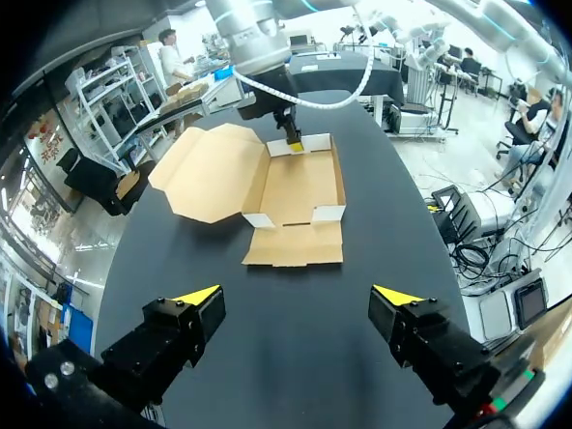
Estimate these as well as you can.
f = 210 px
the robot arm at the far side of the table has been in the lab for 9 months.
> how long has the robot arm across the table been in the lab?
9 months
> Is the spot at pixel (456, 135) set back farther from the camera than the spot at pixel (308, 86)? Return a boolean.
true
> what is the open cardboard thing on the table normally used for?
it's used for packing, storing or shipping things.
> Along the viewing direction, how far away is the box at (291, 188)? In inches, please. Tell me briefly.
14.7in, roughly.
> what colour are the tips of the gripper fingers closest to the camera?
yellow and black
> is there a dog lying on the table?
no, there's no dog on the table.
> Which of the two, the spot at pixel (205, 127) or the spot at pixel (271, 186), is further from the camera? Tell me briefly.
The spot at pixel (205, 127) is the more distant one.
